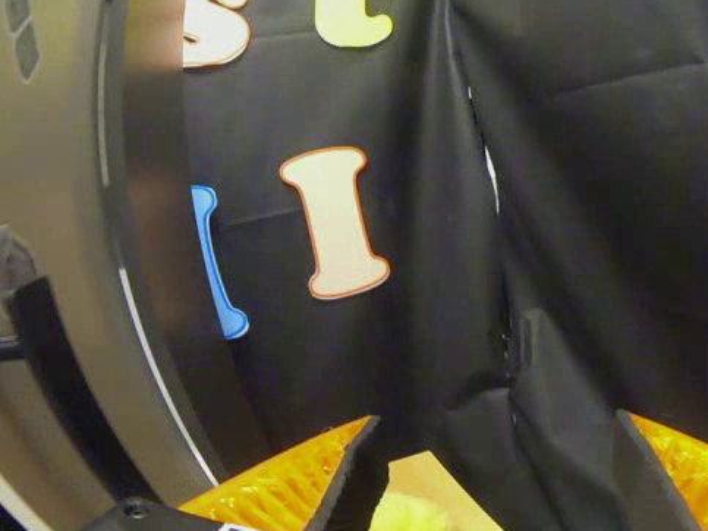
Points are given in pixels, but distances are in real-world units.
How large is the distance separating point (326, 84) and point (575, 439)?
0.950 meters

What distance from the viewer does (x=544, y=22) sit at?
61.7cm

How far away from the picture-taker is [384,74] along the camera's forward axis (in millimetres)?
906

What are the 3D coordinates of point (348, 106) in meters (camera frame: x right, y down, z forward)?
(-0.025, -0.355, 0.893)

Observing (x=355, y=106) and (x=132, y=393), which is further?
(x=355, y=106)

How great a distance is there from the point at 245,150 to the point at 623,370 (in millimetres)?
799

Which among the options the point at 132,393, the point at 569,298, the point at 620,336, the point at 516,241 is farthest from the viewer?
the point at 516,241

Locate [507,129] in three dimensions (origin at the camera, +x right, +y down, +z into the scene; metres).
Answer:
(0.276, -0.285, 0.796)

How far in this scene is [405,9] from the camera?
0.904m

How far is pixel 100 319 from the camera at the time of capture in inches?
12.21

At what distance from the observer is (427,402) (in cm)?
100.3

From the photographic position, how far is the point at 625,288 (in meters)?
0.620

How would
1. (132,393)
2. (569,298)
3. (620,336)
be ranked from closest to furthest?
(132,393) → (620,336) → (569,298)

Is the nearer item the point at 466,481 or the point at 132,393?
the point at 132,393

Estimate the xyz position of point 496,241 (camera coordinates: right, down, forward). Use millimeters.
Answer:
(287, -55, 915)

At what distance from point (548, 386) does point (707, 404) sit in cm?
37.7

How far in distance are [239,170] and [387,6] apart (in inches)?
20.63

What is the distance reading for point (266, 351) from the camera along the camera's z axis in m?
0.881

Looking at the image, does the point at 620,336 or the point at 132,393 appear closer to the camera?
the point at 132,393

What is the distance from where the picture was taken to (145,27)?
0.349m

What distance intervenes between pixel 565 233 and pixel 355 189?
16.26 inches

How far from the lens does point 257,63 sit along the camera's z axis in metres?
0.834

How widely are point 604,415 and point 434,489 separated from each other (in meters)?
0.357
